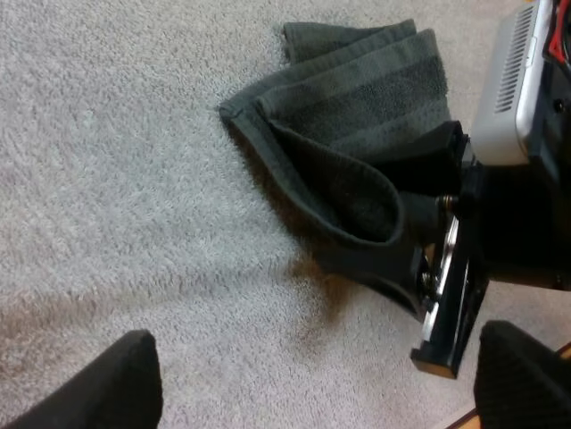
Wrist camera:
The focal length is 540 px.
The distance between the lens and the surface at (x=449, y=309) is 24.6 cm.
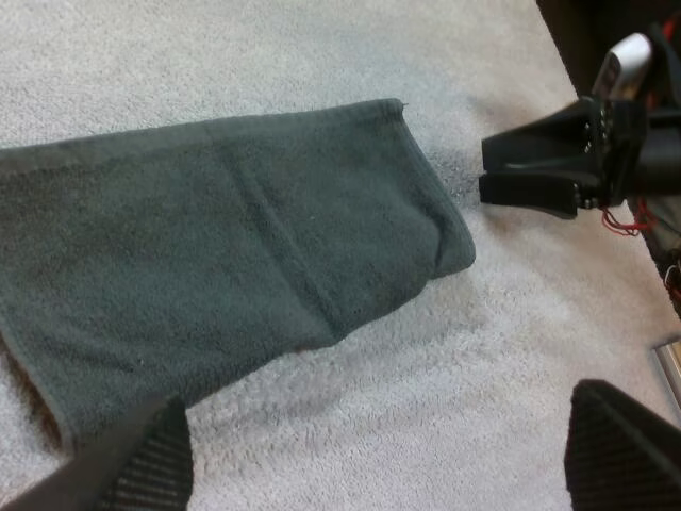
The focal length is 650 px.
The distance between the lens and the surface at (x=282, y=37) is 45.1 cm.
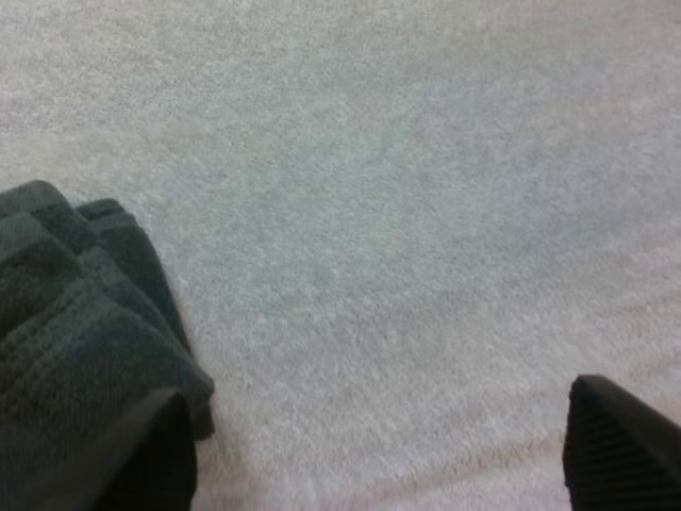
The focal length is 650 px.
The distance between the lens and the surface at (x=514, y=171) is 46.8 cm.
